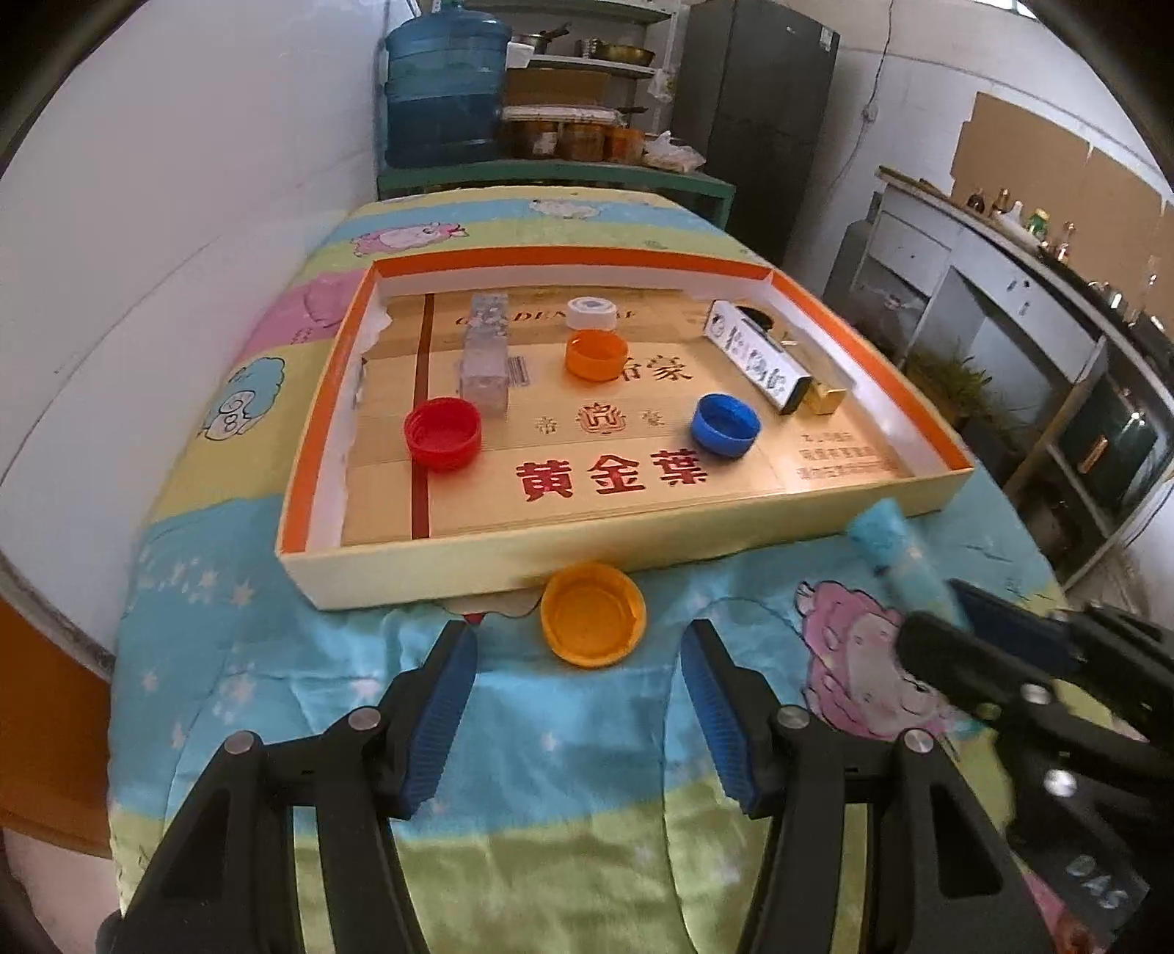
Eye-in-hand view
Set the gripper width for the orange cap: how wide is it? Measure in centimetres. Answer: Close to 3.1 centimeters.
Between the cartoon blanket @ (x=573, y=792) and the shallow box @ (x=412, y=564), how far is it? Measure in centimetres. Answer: I get 7.5 centimeters.
